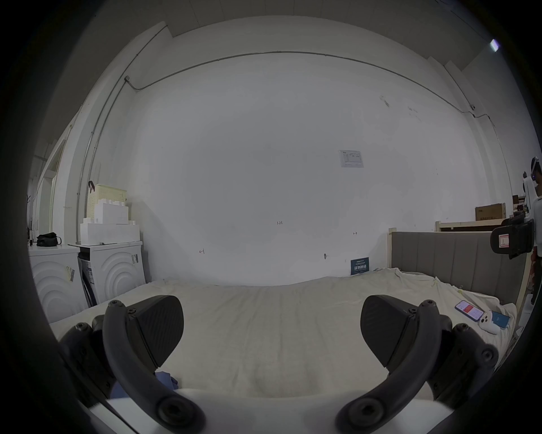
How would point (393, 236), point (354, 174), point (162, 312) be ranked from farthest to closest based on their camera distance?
point (354, 174), point (393, 236), point (162, 312)

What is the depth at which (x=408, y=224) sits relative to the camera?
1.16m

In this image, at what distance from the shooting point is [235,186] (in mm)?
1229

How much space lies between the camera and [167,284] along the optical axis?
3.288 feet

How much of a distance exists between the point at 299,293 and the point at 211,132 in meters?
1.49

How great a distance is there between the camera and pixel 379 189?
3.903ft

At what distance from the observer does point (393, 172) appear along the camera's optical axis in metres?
1.19

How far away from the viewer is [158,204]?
4.091 ft

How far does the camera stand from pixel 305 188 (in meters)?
1.21

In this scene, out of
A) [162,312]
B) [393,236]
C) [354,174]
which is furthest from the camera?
[354,174]

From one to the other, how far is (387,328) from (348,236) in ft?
4.12

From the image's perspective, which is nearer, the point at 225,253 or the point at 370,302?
the point at 370,302

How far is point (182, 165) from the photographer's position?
1261 mm

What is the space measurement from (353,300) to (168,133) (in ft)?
6.83

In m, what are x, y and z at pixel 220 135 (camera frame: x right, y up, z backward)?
(-0.452, 0.734, -1.265)

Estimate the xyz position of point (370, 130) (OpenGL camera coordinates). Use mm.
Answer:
(975, 862, -1227)

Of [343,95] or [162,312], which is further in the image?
[343,95]

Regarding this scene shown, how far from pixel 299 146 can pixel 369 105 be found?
103.6 centimetres

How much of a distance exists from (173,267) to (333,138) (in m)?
1.81

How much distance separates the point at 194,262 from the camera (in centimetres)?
119.6

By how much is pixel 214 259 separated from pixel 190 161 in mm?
888

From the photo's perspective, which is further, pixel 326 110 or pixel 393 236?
pixel 326 110

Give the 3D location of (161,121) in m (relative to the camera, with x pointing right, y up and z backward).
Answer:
(-1.252, 1.088, -1.314)
